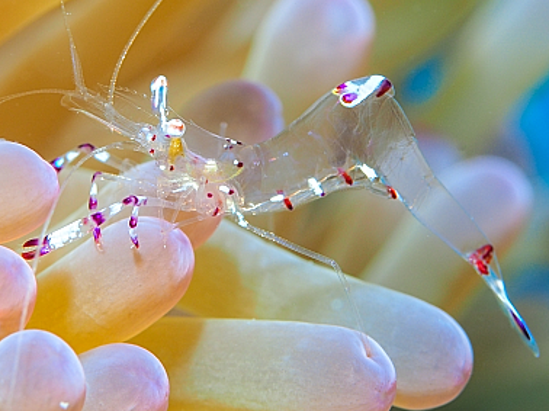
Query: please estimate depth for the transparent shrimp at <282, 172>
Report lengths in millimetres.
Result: Looks like 53 millimetres.
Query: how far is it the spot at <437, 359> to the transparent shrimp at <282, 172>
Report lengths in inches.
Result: 0.5 inches
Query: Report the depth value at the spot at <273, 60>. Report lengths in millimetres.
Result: I'd estimate 54 millimetres.
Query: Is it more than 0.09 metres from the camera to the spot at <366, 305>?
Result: No
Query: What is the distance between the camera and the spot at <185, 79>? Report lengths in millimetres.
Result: It's 57 millimetres away.
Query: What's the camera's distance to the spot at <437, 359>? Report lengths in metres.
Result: The camera is 0.045 metres from the spot at <437, 359>.
